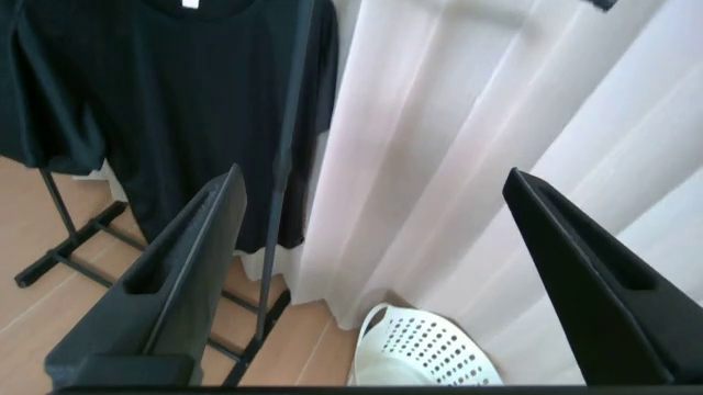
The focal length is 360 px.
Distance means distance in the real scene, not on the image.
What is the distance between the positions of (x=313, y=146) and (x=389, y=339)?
0.673 metres

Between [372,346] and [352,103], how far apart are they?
74.6 centimetres

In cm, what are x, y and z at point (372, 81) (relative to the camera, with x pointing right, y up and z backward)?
(4.2, 22.2, -66.9)

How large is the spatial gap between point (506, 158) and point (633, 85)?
0.205 m

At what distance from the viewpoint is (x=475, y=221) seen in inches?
29.53

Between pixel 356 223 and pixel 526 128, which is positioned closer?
pixel 526 128

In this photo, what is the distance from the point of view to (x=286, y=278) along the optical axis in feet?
4.051

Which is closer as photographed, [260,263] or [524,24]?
[524,24]

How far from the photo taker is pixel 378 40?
2.010 feet

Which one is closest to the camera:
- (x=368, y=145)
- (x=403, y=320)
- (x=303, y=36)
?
(x=303, y=36)

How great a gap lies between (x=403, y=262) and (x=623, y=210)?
1.630ft

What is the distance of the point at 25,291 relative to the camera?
1.044m

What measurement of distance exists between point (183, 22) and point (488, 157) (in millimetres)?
577

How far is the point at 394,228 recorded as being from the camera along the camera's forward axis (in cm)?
84.1

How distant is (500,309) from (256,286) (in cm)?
79.2

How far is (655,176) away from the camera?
53.3 centimetres

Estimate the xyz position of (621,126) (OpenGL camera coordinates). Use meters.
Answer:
(0.398, 0.108, -0.517)

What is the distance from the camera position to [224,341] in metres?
1.103

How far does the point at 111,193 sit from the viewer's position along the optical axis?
1309 mm

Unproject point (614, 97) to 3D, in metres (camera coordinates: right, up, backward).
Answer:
(0.374, 0.146, -0.499)

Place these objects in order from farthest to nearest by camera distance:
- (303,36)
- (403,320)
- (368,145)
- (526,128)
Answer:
(403,320) → (368,145) → (526,128) → (303,36)

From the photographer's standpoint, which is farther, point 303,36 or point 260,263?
point 260,263

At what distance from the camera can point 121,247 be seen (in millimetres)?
1217
